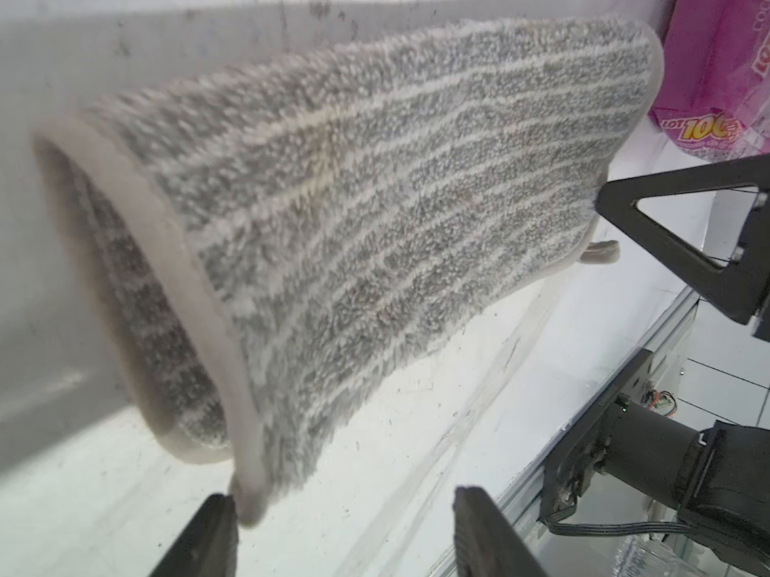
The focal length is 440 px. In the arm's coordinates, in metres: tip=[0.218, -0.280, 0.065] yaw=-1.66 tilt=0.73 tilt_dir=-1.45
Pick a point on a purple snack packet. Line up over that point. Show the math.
Purple snack packet: pixel (740, 33)
Spot straight below the gripper: (216, 398)
Offset right in the picture ≈ 0.302 m
Offset up in the picture ≈ 0.108 m
Picture right, in the arm's axes = (cos(yaw), sin(yaw)) = (cos(-1.66), sin(-1.66)) = (-0.089, -0.996)
Picture up, in the arm's axes = (-sin(yaw), cos(yaw)) = (0.996, -0.089)
Move = offset right * picture right + offset up * picture up = 0.302 * (-0.089, -0.996) + 0.108 * (0.996, -0.089) = (0.081, -0.310) m
Goal = tip + move = (0.218, -0.280) + (0.081, -0.310) = (0.299, -0.590) m
Distance to move = sqrt(0.081^2 + (-0.310)^2) = 0.320 m
Lined up to begin with (within 0.02 m)? 0.320 >= 0.02, so no
